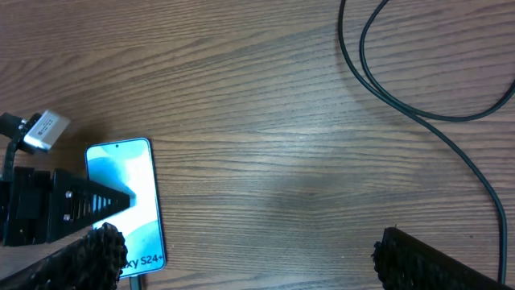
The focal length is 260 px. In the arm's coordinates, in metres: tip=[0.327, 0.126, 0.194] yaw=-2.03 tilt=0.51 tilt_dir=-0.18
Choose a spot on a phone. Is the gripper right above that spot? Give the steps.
Phone: at (118, 160)
Where the gripper would land: (282, 185)
Error right in the image ≈ -0.198 m
Error up in the image ≈ 0.025 m
Image right, in the arm's axes = (cos(yaw), sin(yaw)) = (cos(-2.03), sin(-2.03)) = (-0.443, -0.896)
Image up, in the arm's axes = (-sin(yaw), cos(yaw)) = (0.896, -0.443)
Move = error right × image right + error up × image up = -0.198 × (-0.443, -0.896) + 0.025 × (0.896, -0.443) = (0.110, 0.166) m
Target = tip + move = (0.327, 0.126) + (0.110, 0.166) = (0.437, 0.292) m
Length of the move = √(0.110² + 0.166²) = 0.199 m
Lined up (within 0.02 m)? 0.199 ≥ 0.02, so no
